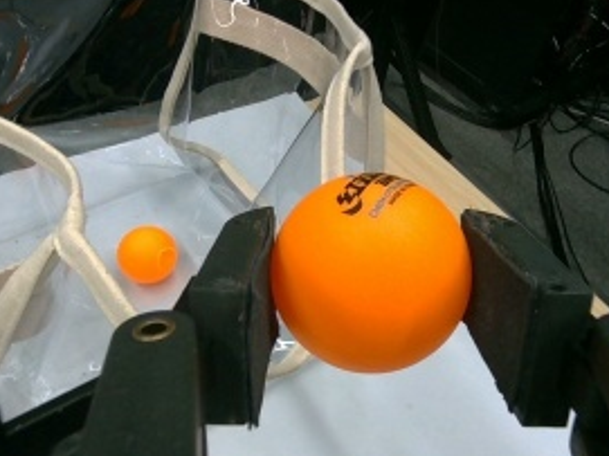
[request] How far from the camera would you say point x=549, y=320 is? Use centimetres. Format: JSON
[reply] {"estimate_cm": 6.8}
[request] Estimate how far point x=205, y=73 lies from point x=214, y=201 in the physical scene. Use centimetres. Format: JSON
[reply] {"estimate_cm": 10.6}
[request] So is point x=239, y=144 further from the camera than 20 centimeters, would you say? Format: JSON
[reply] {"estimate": true}
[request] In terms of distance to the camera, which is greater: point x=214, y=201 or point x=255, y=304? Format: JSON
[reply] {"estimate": "point x=214, y=201"}
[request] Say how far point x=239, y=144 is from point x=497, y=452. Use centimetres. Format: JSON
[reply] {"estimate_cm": 32.6}
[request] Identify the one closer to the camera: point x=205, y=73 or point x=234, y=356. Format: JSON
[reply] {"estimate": "point x=234, y=356"}
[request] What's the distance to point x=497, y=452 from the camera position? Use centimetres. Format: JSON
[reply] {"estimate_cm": 29.7}
